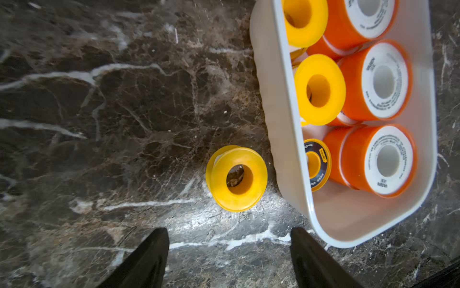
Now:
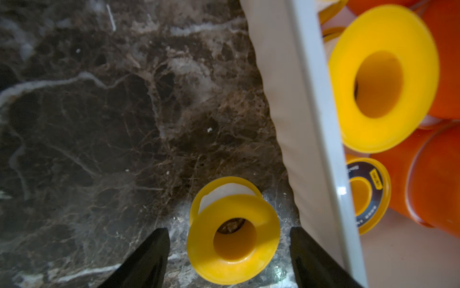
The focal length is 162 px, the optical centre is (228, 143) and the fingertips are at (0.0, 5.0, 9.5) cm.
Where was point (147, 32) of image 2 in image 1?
[196, 47]
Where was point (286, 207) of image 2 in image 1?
[270, 173]
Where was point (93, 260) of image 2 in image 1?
[133, 195]
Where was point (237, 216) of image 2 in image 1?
[242, 163]
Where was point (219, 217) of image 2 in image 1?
[232, 161]
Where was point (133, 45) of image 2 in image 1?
[186, 53]
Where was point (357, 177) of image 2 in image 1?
[312, 152]
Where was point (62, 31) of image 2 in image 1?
[146, 38]
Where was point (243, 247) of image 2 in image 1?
[243, 189]
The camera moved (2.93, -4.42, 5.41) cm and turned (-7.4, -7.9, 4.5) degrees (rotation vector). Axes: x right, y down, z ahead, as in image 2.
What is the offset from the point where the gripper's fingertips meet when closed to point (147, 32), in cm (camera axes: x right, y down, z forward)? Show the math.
Match in image 1: (196, 47)
Lens distortion: small
Without the rotation = (196, 47) rotated by (7.4, 7.9, -4.5) degrees = (208, 21)
Disparity in x = 208 - 147 = 61 px
Pixels from centre = 208 - 228 = -20 px
Depth = (focal length · move right - pixels from centre · move ahead) / disparity = (162 · 2.93 - (-20) · 5.41) / 61 = (474.66 - (-108.2)) / 61 = 582.86 / 61 = 9.6 cm
Right of the camera ≈ -4.8 cm
Down from the camera ≈ -6.2 cm
From the fingertips = (right, down, depth) - fingertips = (-4.8, -6.2, 9.6) - (0.0, 5.0, 9.5) = (-4.8, -11.2, 0.1) cm
Is that point where the fingertips would close? no
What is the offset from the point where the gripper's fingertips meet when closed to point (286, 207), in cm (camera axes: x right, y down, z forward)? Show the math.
Match in image 1: (270, 173)
Lens distortion: small
Without the rotation = (270, 173) rotated by (7.4, 7.9, -4.5) degrees = (296, 148)
Disparity in y = 148 - 207 = -59 px
Pixels from centre = 148 - 143 = 5 px
Depth = (focal length · move down - pixels from centre · move ahead) / disparity = (162 · (-4.42) - 5 · 5.41) / (-59) = (-716.04 - 27.05) / (-59) = -743.09 / (-59) = 12.6 cm
Right of the camera ≈ 4.6 cm
Down from the camera ≈ 4.7 cm
From the fingertips = (right, down, depth) - fingertips = (4.6, 4.7, 12.6) - (0.0, 5.0, 9.5) = (4.6, -0.3, 3.1) cm
Is that point where the fingertips would close? no
